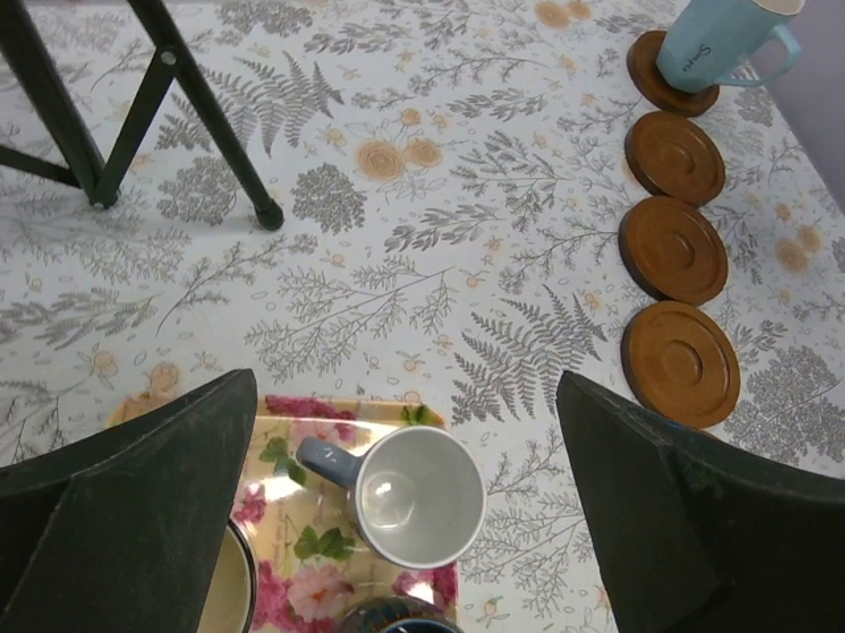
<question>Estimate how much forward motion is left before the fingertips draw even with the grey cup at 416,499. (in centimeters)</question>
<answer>It's 3.9cm.</answer>
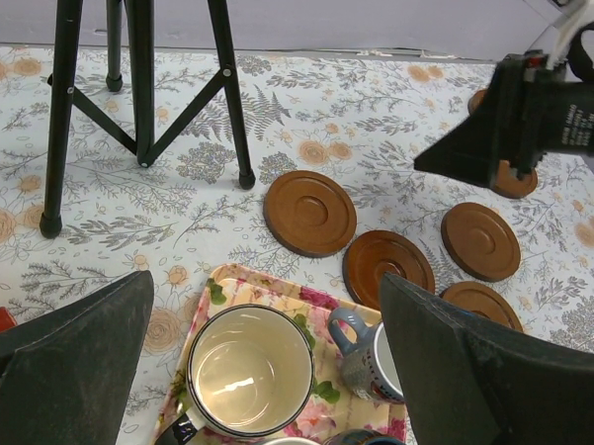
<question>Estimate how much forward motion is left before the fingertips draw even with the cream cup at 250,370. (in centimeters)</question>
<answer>It's 4.6cm.</answer>
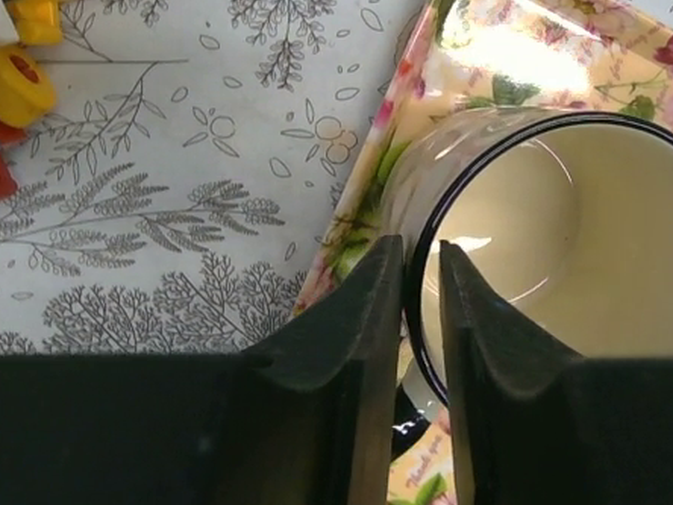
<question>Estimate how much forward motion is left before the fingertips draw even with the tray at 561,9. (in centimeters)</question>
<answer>It's 11.0cm.</answer>
